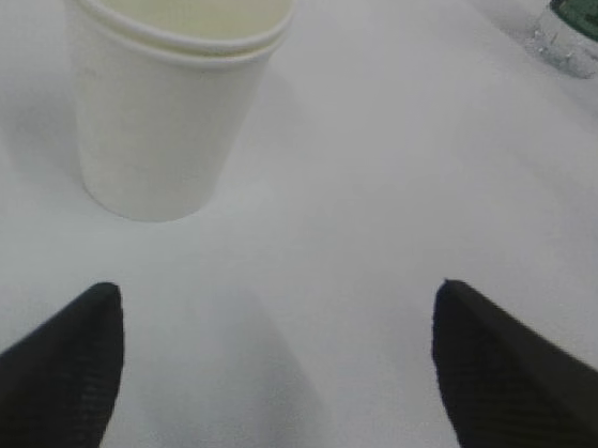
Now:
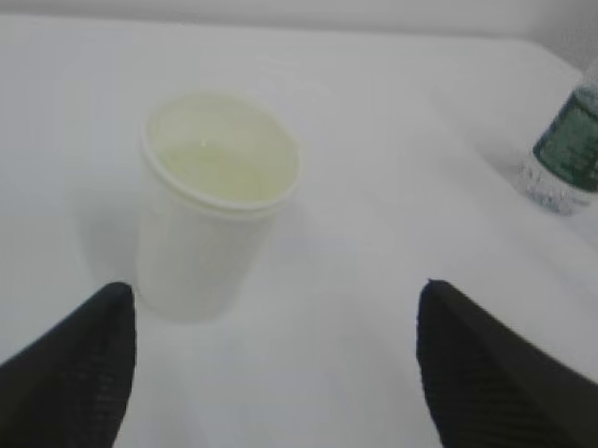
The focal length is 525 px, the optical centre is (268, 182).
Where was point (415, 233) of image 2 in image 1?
[425, 105]
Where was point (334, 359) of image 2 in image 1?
[347, 254]
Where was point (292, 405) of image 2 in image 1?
[302, 313]
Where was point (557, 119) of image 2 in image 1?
out of view
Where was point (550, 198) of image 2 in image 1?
[568, 59]
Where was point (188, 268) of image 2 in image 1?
[152, 150]
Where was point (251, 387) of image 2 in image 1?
[249, 296]
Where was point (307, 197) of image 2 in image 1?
[295, 69]
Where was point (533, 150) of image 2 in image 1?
[550, 5]
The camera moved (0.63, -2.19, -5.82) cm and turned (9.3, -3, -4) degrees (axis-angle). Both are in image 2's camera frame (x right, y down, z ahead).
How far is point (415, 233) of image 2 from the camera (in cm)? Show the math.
In image 1: (425, 105)
Lens distortion: small
Corrected for the turn = (425, 105) rotated by (-9.3, 3, 4) degrees = (456, 202)
Shift in x = 456 - 415 = 41 px
Pixels from centre = 456 - 268 = 188 px
Depth = (focal length * move right - pixels from centre * move ahead) / shift = (525 * 0.63 - 188 * (-5.82)) / 41 = (330.75 - (-1094.16)) / 41 = 1424.91 / 41 = 34.8 cm
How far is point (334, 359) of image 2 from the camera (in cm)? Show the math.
In image 1: (347, 254)
Lens distortion: small
Corrected for the turn = (347, 254) rotated by (-9.3, 3, 4) degrees = (370, 351)
Shift in x = 370 - 334 = 36 px
Pixels from centre = 370 - 268 = 102 px
Depth = (focal length * move right - pixels from centre * move ahead) / shift = (525 * 0.63 - 102 * (-5.82)) / 36 = (330.75 - (-593.64)) / 36 = 924.39 / 36 = 25.7 cm
